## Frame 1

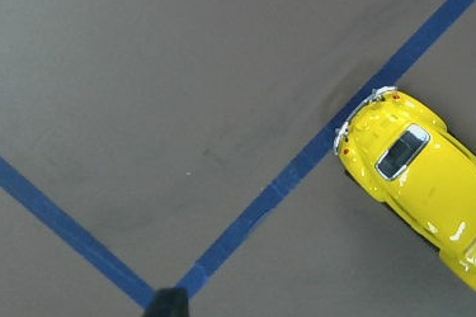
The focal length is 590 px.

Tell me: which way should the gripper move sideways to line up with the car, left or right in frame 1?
Right

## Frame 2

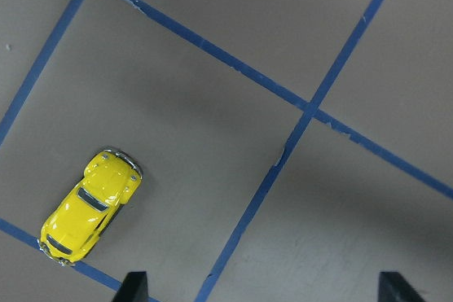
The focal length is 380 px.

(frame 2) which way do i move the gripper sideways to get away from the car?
Right

